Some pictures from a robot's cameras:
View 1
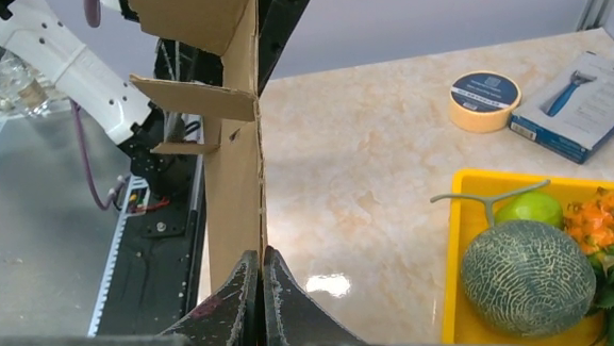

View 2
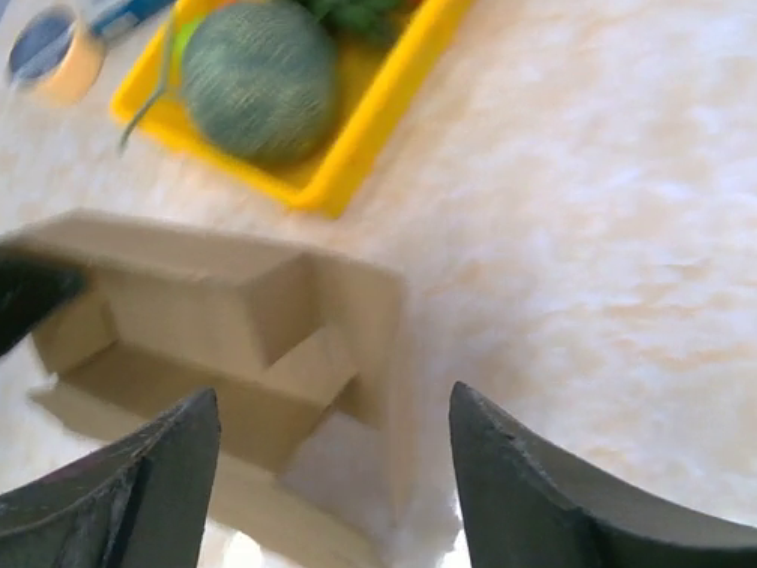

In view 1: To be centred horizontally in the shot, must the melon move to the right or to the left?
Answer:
left
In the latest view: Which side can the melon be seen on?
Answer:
left
